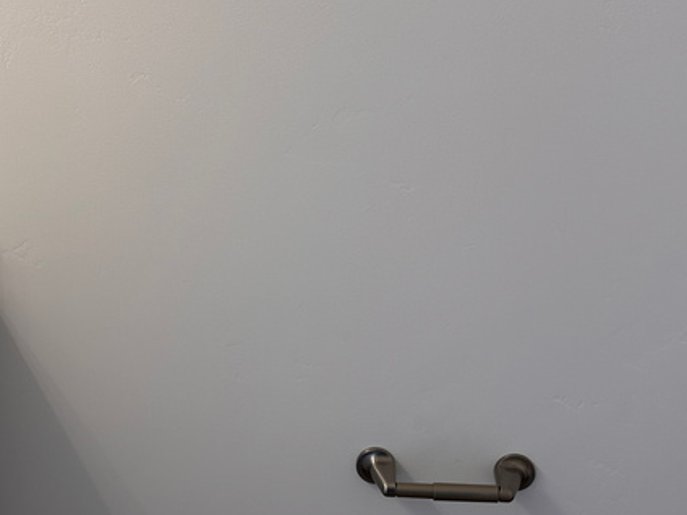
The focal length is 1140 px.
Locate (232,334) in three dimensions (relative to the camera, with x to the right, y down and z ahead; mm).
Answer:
(-140, 97, 1421)

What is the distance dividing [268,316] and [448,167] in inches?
11.1

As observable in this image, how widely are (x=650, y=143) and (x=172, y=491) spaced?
73 cm

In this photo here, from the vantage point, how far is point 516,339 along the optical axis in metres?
1.43

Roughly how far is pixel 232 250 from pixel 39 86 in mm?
298

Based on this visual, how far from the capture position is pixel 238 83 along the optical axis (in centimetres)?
132

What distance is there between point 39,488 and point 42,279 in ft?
0.98

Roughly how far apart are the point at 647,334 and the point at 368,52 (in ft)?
1.57

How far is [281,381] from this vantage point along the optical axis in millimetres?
1443

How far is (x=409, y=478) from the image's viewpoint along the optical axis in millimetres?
1484

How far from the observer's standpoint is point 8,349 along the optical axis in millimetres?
1422

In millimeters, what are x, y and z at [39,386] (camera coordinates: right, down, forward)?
(-393, 166, 1439)

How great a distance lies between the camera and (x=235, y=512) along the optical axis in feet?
4.91

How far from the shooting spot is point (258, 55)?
131 cm

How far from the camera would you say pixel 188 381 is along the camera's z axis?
144 cm

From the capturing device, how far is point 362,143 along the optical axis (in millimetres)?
1347

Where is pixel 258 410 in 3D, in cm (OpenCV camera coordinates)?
(-11, 20, 145)

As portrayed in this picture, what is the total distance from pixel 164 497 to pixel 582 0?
798 millimetres
